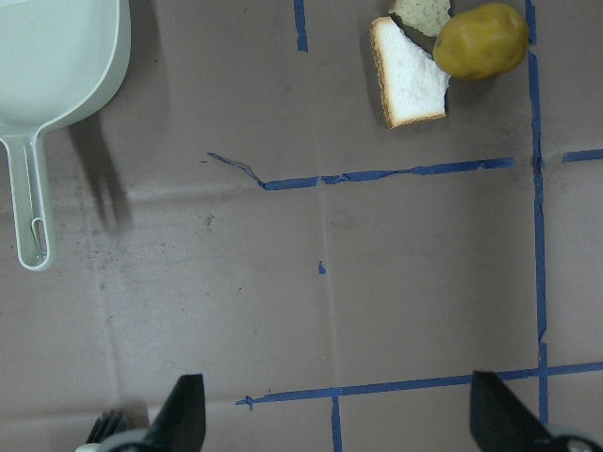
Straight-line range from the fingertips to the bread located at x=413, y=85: 35.9 cm.
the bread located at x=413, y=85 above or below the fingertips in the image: Above.
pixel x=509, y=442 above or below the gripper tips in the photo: Below.
